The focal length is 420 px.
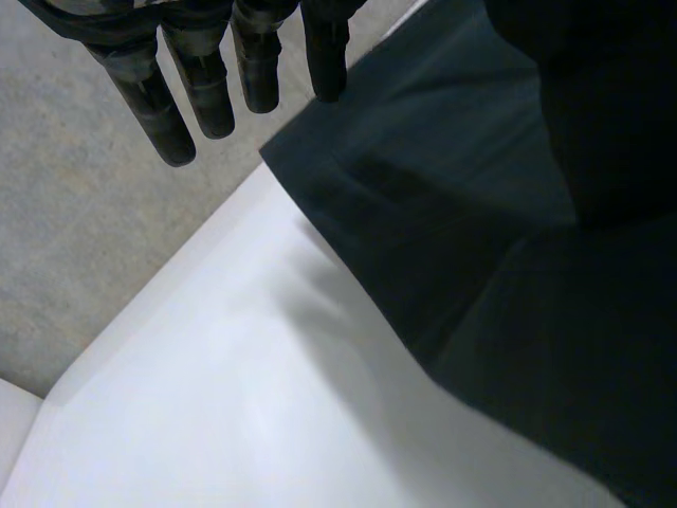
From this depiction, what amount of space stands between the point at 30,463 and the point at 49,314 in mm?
197

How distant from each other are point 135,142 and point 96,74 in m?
0.087

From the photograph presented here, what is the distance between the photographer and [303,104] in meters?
0.606

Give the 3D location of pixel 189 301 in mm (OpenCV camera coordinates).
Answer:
(-155, 45, 429)

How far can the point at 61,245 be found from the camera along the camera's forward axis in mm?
530

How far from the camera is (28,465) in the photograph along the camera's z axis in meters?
0.413

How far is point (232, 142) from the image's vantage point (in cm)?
58.2

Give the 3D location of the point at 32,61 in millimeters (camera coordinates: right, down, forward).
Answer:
(-354, -226, 475)

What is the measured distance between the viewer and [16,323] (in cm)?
53.2

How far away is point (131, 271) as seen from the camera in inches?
22.46

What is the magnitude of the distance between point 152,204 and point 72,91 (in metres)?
0.160

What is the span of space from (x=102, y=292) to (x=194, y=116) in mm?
269

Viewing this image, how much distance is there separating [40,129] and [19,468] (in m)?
0.377

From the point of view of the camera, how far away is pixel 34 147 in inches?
19.45

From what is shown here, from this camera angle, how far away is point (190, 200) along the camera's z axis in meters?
0.579

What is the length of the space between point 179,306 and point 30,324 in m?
0.258

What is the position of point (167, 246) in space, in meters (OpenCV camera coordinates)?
(-0.241, -0.016, 0.581)

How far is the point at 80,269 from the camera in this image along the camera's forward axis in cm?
54.5
